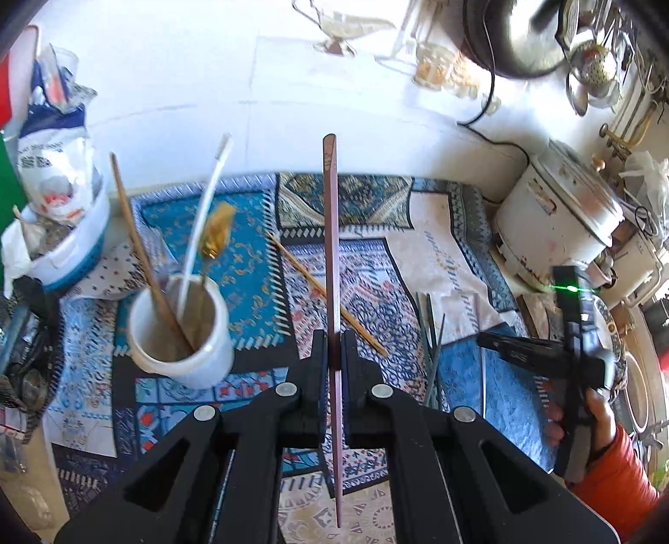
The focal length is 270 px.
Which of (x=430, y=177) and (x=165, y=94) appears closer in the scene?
(x=165, y=94)

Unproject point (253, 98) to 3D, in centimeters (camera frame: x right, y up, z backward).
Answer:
(-10.6, 22.4, -27.8)

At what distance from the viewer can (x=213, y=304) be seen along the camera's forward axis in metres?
0.202

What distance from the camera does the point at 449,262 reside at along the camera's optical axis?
1.380 feet

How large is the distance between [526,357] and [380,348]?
171 mm

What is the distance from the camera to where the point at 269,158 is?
1.184 ft

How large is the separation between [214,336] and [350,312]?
0.612ft

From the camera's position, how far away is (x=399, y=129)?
1.196ft

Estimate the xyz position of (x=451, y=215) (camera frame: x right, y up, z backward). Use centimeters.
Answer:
(23.3, 11.3, -48.3)

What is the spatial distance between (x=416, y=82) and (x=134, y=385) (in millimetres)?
532

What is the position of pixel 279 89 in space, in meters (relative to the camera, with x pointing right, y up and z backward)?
(-0.071, 0.235, -0.276)

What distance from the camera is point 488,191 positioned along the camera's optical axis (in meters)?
0.514

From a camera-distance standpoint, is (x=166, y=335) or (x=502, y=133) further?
(x=502, y=133)

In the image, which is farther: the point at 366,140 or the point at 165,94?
the point at 366,140

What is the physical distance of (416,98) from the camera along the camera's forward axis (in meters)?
0.319

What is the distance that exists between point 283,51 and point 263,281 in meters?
0.296

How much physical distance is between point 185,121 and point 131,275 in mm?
219

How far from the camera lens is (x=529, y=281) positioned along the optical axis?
0.435 m

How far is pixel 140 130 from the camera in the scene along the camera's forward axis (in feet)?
0.829

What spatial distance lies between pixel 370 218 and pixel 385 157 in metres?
0.110

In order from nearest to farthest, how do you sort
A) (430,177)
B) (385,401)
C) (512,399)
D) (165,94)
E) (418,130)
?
(385,401)
(165,94)
(512,399)
(418,130)
(430,177)

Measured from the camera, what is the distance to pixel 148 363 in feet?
0.517

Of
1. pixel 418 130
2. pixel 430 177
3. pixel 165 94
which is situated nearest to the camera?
pixel 165 94
